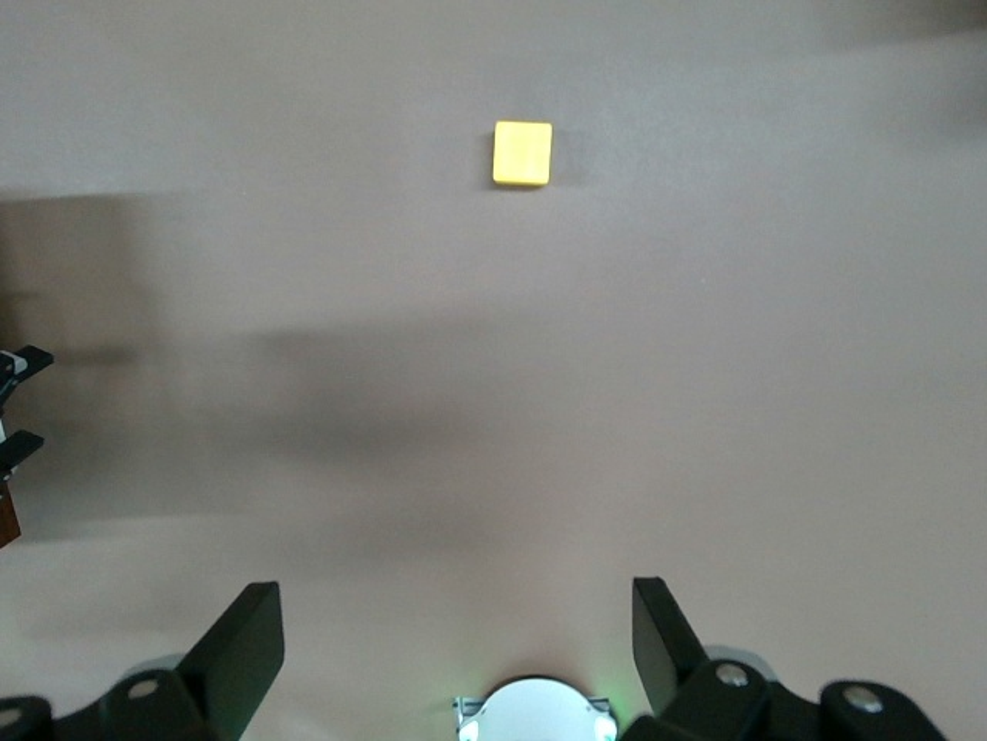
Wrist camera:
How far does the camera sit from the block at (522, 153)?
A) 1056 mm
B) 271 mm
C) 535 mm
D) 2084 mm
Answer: C
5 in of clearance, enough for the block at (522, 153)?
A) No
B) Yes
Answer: B
